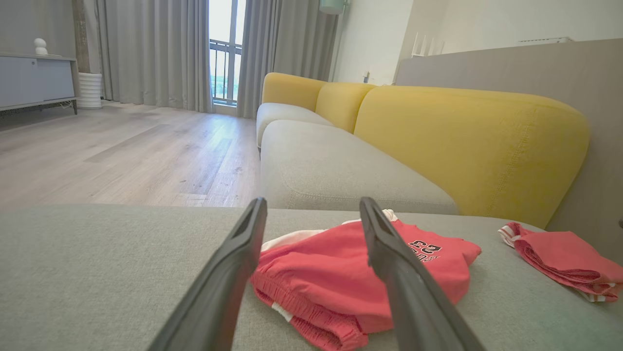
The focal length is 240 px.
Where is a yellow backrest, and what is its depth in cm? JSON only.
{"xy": [494, 144], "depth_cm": 67.6}
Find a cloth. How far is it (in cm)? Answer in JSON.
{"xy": [557, 252], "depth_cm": 36.0}
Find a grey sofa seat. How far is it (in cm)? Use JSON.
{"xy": [325, 168], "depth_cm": 69.5}
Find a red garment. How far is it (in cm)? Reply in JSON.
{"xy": [314, 281], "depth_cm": 20.0}
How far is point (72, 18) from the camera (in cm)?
215.5
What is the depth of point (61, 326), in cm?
17.1
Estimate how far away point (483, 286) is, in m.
0.288
